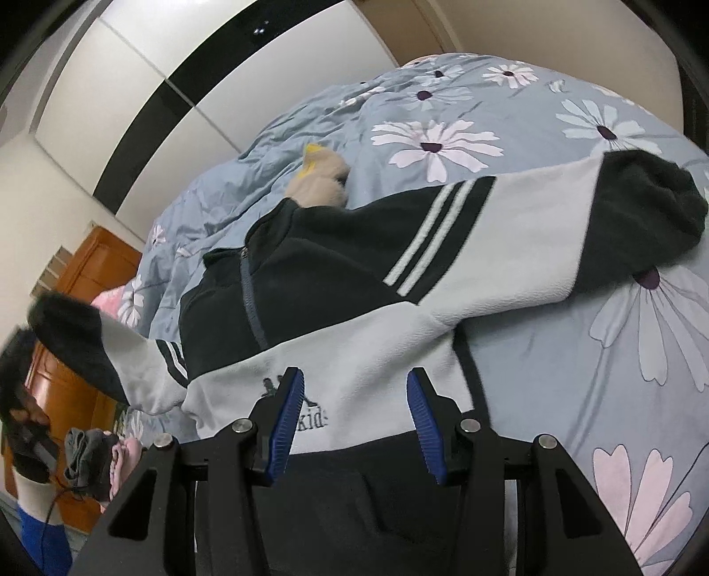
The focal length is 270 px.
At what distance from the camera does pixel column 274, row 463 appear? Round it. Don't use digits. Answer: Seven centimetres
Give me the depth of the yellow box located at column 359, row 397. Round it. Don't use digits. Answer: Yellow box not visible
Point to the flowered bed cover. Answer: column 488, row 111
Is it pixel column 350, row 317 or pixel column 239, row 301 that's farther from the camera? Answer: Pixel column 239, row 301
